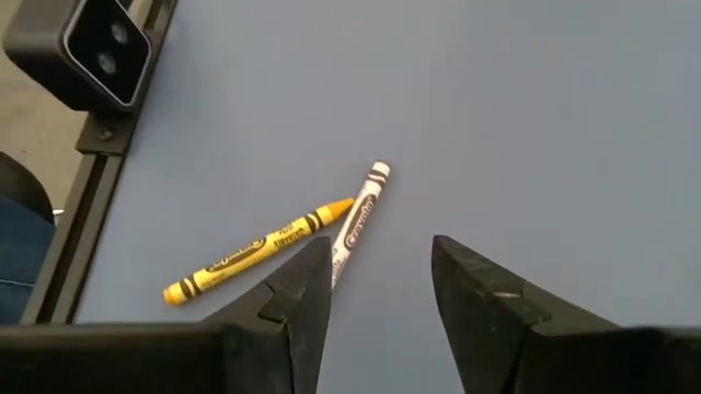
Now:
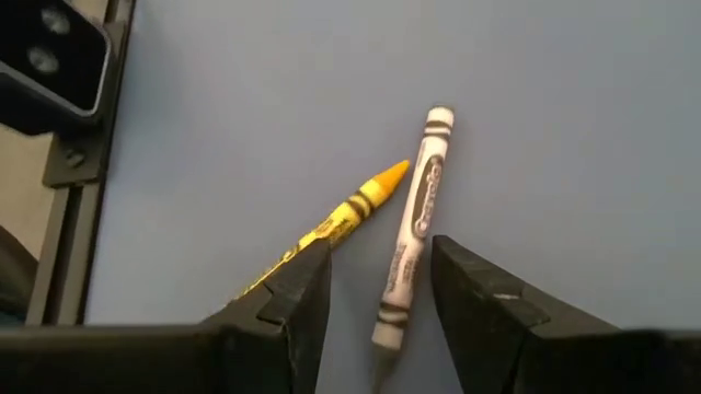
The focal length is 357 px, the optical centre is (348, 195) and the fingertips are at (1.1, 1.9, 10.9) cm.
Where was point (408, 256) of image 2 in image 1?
[336, 258]
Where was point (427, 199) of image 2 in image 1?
[359, 222]
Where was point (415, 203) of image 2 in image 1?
[350, 224]
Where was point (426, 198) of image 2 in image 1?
[358, 221]
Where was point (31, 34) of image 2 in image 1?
[102, 42]
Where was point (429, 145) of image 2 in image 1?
[369, 186]
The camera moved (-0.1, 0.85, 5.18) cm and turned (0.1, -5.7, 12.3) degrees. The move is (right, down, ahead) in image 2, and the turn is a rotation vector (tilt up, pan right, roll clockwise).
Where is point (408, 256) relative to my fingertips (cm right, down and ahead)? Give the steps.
Match in image 1: (336, 258)
Lens distortion: small
With the camera's turn undone = (336, 258) rotated by (-0.1, 5.7, -12.3) degrees = (385, 256)
Parallax in x = 385 − 408 = -23 px
Pixels from centre = 385 − 348 = 37 px
Depth = (focal length × move right − pixels from centre × move ahead) / parallax = (357 × (-0.1) − 37 × 5.18) / (-23) = (-35.7 − 191.66) / (-23) = -227.36 / (-23) = 9.9 cm
Right of the camera = (x − centre x) × depth / focal length = (408 − 348) × 9.9 / 357 = 1.7 cm
Down from the camera = (y − centre y) × depth / focal length = (256 − 195) × 9.9 / 357 = 1.7 cm
Offset = (right, down, depth) − fingertips = (1.7, 1.7, 9.9) − (1.1, 1.9, 10.9) = (0.6, -0.2, -1.0) cm
Between the fingers? yes
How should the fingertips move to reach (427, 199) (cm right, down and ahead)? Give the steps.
Match in image 1: (359, 222)
Lens distortion: small
With the camera's turn undone = (359, 222) rotated by (-0.1, 5.7, -12.3) degrees = (400, 216)
Parallax in x = 400 − 427 = -27 px
Pixels from centre = 400 − 348 = 52 px
Depth = (focal length × move right − pixels from centre × move ahead) / parallax = (357 × (-0.1) − 52 × 5.18) / (-27) = (-35.7 − 269.36) / (-27) = -305.06 / (-27) = 11.3 cm
Right of the camera = (x − centre x) × depth / focal length = (427 − 348) × 11.3 / 357 = 2.5 cm
Down from the camera = (y − centre y) × depth / focal length = (199 − 195) × 11.3 / 357 = 0.1 cm
Offset = (right, down, depth) − fingertips = (2.5, 0.1, 11.3) − (1.1, 1.9, 10.9) = (1.4, -1.8, 0.4) cm
Between the fingers? maybe
